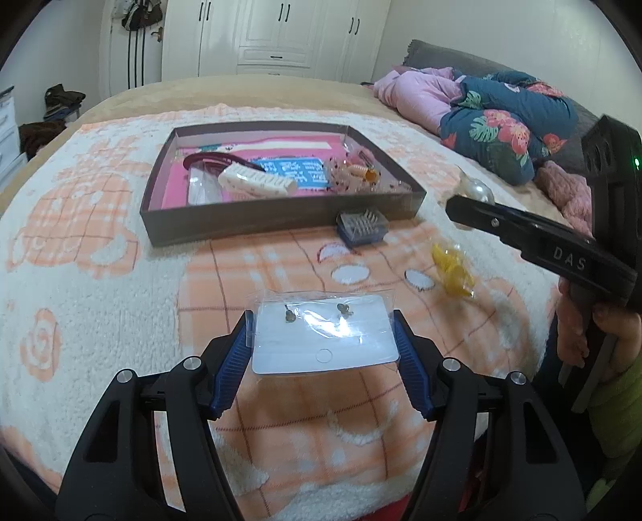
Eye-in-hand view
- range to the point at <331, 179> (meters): 0.278
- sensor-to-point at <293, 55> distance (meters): 1.969
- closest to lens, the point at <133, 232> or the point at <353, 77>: point at <133, 232>
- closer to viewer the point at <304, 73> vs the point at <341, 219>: point at <341, 219>
